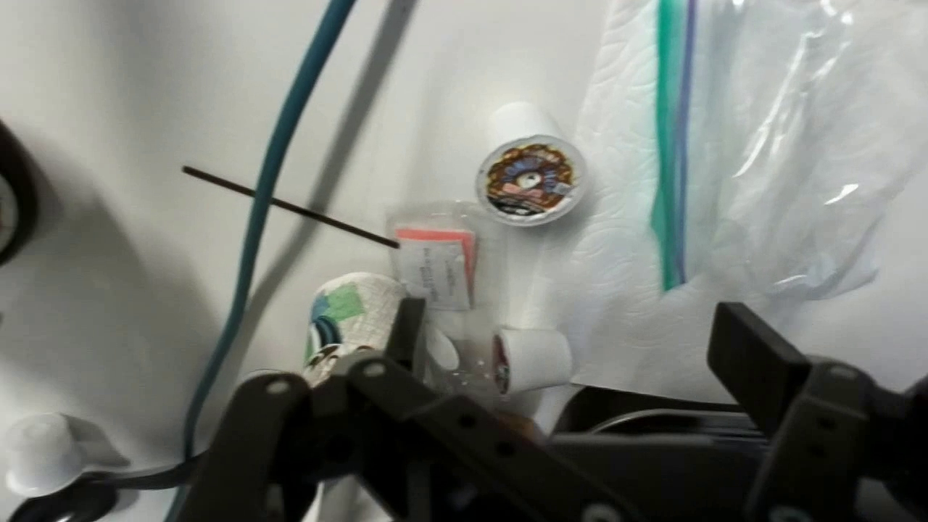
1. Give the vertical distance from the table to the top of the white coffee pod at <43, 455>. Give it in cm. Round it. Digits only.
4
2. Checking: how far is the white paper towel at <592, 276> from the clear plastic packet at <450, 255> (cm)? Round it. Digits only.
9
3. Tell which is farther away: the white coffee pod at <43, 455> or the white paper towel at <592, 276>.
white coffee pod
